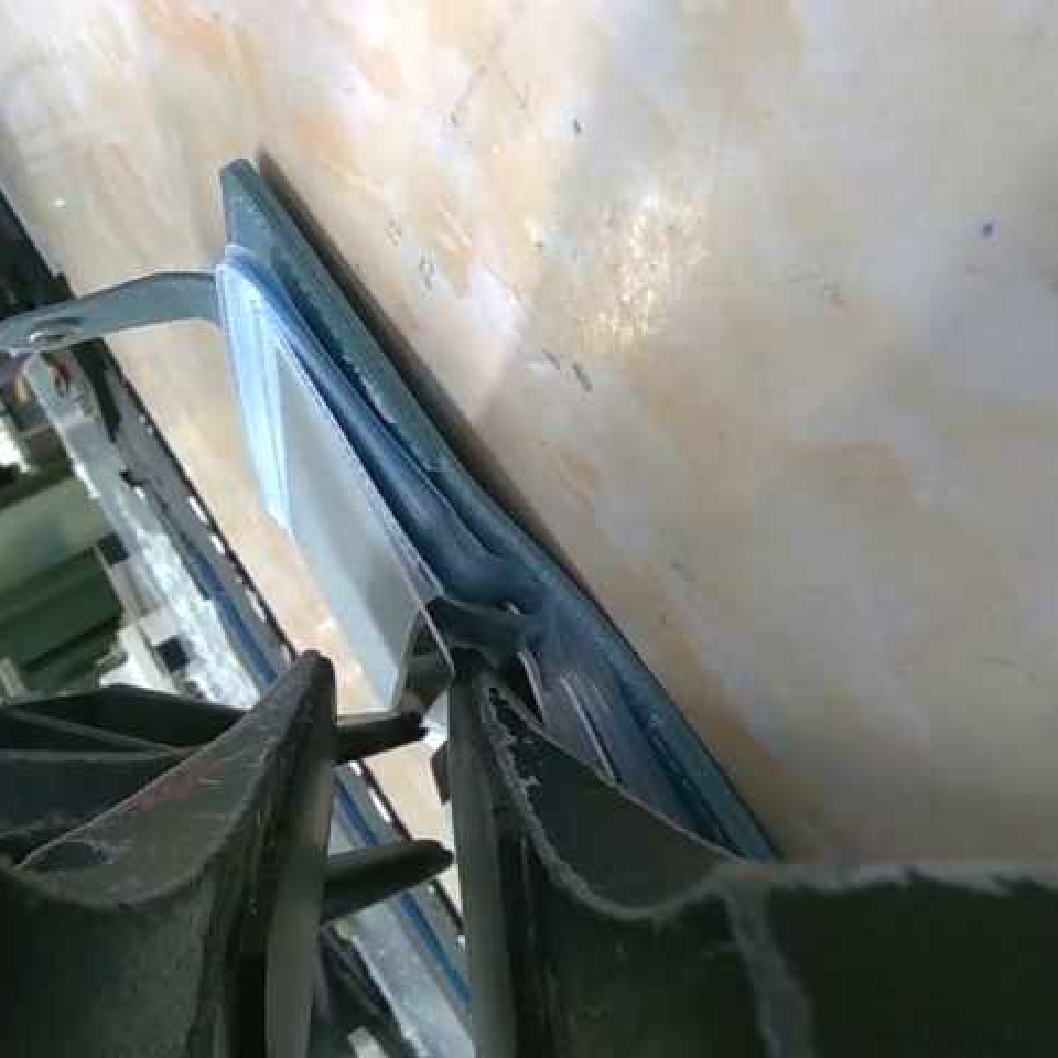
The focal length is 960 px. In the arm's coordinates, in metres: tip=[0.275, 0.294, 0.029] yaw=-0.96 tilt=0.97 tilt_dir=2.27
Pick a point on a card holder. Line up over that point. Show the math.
Card holder: at (633, 706)
Where the gripper would land: (403, 661)
Gap right in the picture ≈ 0.033 m
Gap up in the picture ≈ 0.027 m, ignoring height (the point only appears below the landing spot because of the viewpoint)
Picture right, in the arm's axes = (cos(yaw), sin(yaw)) = (cos(-0.96), sin(-0.96)) = (0.574, -0.819)
Picture up, in the arm's axes = (-sin(yaw), cos(yaw)) = (0.819, 0.574)
Move = gap right × picture right + gap up × picture up = 0.033 × (0.574, -0.819) + 0.027 × (0.819, 0.574) = (0.041, -0.012) m
Goal = tip + move = (0.275, 0.294) + (0.041, -0.012) = (0.316, 0.282) m
Length of the move = √(0.041² + (-0.012)²) = 0.043 m
Lined up before the move (within 0.02 m)? 0.043 ≥ 0.02, so no
